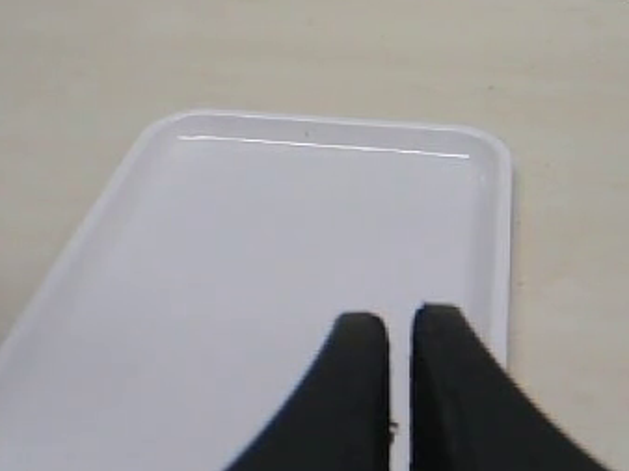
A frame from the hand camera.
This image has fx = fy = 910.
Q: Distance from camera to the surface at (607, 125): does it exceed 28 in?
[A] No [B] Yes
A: A
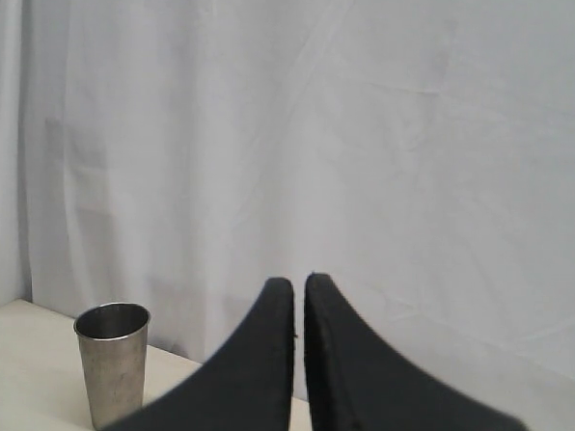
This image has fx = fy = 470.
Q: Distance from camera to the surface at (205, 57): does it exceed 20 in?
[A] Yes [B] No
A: A
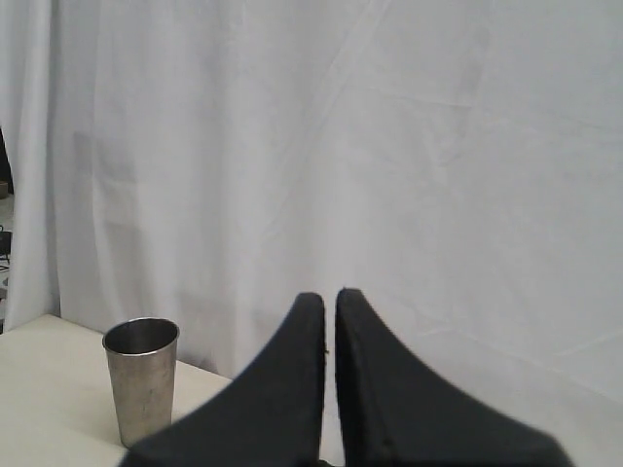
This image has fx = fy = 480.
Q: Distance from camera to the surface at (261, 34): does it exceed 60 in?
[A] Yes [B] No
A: B
